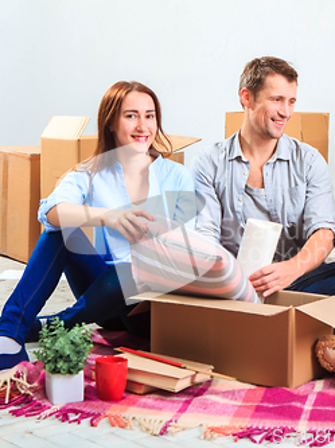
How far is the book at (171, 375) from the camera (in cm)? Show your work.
Edge pixels: (119, 356), (212, 366)
Real size ≈ 21.4 cm
Size in the image = √((212 - 119)² + (366 - 356)²) = 94 px
Focal length ≈ 640 px
Depth = focal length · real size / size in the image = 640 · 21.4 / 94 = 145.7 cm
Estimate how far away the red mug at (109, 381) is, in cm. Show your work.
Edge pixels: (111, 355), (111, 401)
Real size ≈ 10.1 cm
Size in the image = 401 - 355 = 46 px
Depth = focal length · real size / size in the image = 640 · 10.1 / 46 = 140.5 cm
